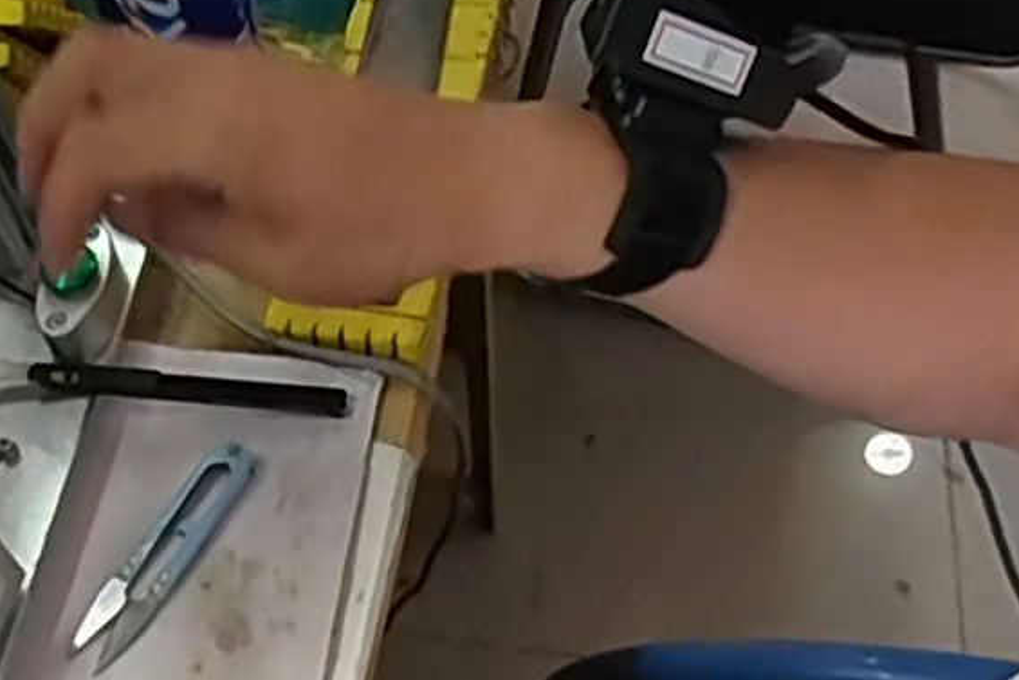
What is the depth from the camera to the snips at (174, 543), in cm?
45.1
